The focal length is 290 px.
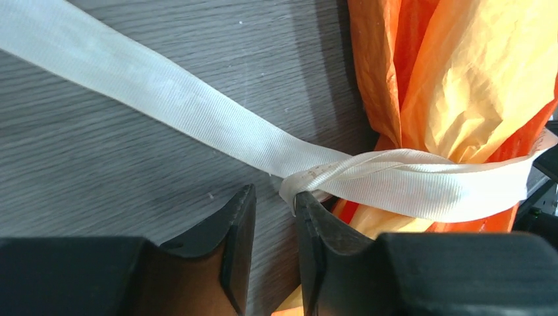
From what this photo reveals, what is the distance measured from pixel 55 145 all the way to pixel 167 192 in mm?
46

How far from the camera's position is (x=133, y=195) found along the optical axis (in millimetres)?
125

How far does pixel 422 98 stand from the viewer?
0.14 metres

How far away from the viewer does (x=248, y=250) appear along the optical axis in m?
0.13

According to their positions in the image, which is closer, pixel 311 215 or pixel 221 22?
pixel 311 215

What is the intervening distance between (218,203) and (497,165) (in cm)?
13.9

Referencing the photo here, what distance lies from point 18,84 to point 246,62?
0.291 ft

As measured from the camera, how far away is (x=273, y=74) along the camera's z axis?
15.0cm

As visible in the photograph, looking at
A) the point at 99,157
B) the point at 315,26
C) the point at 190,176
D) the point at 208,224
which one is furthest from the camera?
the point at 315,26

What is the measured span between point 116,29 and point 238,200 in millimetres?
84

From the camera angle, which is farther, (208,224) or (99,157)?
(99,157)

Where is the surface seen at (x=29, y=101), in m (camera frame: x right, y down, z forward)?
(-0.089, -0.020, 0.101)

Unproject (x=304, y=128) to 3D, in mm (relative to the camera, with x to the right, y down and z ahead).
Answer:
(15, -17, 167)

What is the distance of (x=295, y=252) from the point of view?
181mm

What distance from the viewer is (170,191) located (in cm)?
13.3

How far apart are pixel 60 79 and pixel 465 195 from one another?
0.17 metres

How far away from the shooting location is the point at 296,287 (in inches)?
7.37

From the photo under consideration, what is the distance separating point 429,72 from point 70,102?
0.507 feet

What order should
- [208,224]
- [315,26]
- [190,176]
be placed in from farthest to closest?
[315,26] > [190,176] > [208,224]

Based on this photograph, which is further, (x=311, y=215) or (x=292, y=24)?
(x=292, y=24)

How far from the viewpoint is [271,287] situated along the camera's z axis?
175mm

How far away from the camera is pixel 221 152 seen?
0.14m

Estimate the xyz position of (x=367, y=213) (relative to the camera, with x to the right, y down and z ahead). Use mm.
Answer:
(46, 29, 149)
